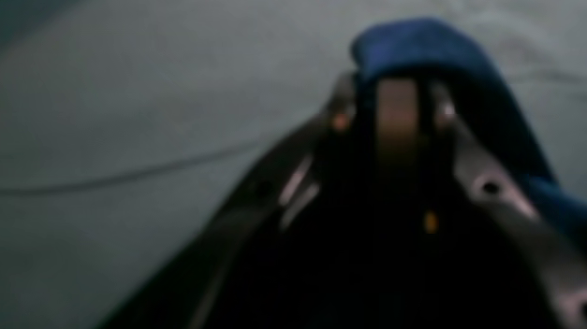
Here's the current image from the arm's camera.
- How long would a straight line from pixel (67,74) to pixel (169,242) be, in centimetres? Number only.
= 10.5
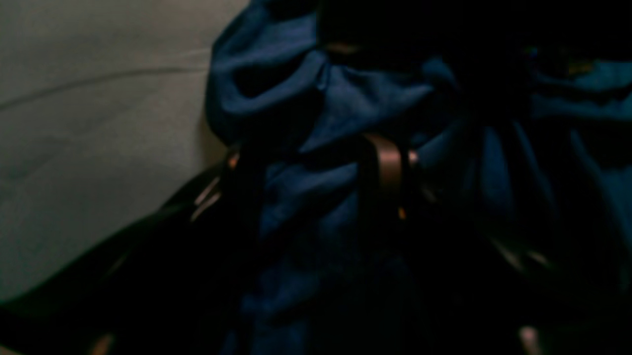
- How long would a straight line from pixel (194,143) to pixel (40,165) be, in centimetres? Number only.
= 6.4
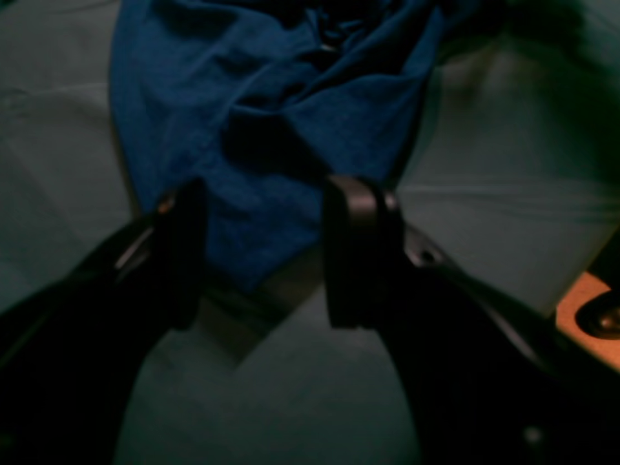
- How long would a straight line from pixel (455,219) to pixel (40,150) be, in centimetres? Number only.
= 34.1
